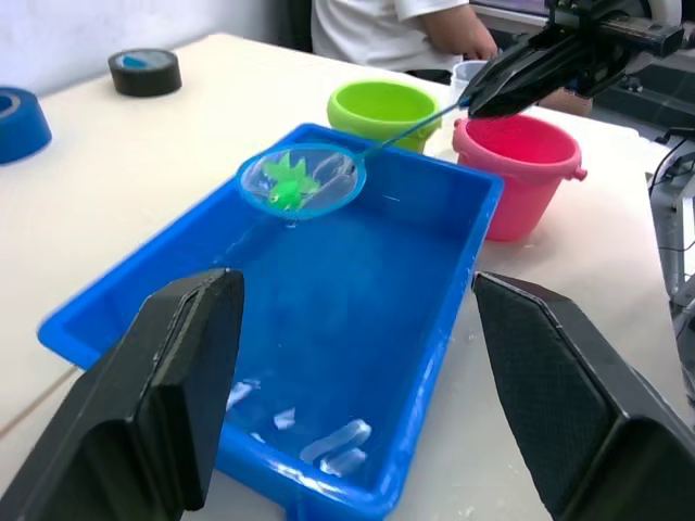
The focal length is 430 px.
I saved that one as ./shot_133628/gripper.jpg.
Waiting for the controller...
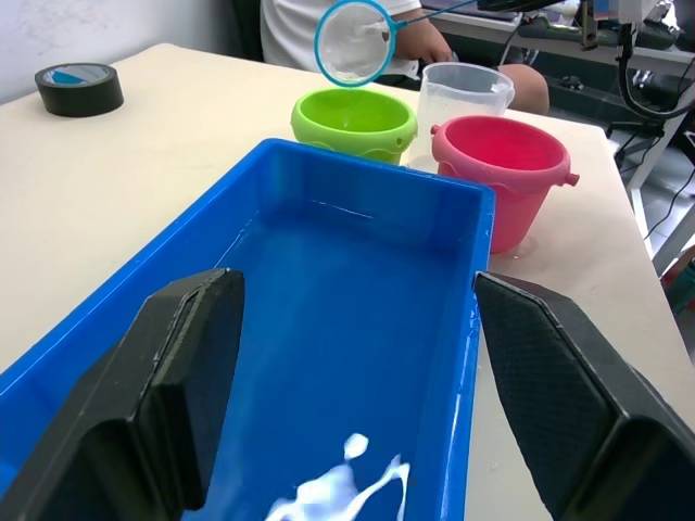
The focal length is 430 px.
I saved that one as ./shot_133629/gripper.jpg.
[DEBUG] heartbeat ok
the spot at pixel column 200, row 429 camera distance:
6cm.
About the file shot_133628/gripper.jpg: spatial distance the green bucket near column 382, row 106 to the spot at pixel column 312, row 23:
74cm.
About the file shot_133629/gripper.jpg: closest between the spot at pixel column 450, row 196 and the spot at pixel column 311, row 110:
The spot at pixel column 450, row 196.
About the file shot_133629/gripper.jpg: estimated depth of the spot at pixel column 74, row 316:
19cm.
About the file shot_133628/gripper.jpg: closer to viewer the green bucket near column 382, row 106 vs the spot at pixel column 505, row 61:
The spot at pixel column 505, row 61.
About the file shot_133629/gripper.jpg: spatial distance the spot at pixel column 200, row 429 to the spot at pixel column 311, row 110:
36cm.
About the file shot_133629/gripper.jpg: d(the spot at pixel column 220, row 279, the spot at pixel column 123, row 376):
3cm.
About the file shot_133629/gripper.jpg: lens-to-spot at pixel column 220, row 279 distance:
8cm.
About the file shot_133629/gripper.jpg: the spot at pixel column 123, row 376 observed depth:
6cm.
